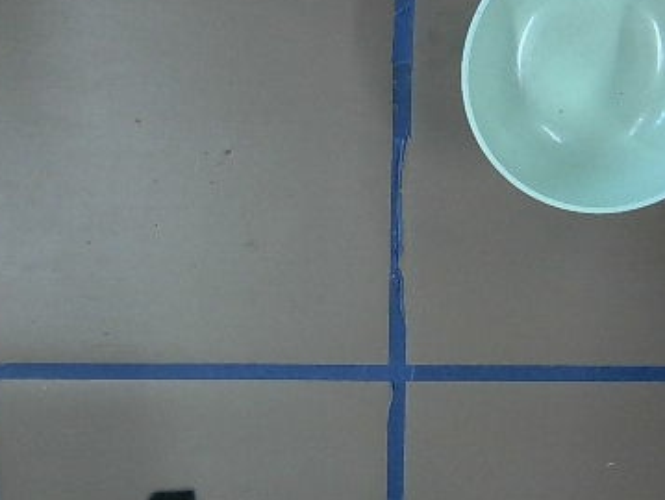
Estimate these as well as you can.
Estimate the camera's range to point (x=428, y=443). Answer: The depth is 51.6 centimeters.
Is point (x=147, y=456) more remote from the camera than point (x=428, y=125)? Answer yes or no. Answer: Yes.
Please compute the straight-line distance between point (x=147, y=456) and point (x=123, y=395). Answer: It's about 4.2 centimeters.
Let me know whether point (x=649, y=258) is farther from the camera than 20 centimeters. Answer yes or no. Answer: Yes.
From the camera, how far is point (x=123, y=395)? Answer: It's 51.8 centimeters away.
